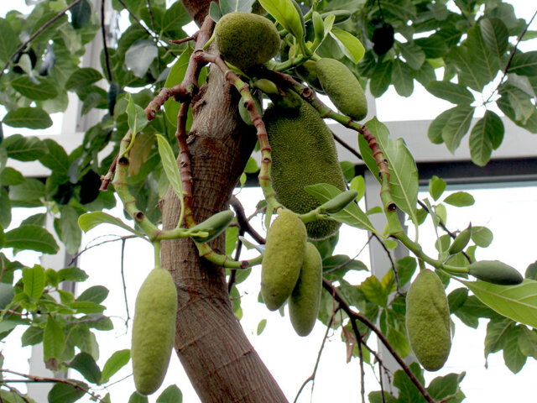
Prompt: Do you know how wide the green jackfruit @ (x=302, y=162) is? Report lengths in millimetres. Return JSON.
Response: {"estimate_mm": 110}

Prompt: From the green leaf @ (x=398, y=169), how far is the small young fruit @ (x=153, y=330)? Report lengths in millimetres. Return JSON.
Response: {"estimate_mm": 456}

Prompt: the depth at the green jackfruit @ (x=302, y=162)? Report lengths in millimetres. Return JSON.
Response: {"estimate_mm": 1320}

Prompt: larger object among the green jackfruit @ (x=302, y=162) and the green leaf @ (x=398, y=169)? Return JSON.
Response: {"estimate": "green jackfruit"}

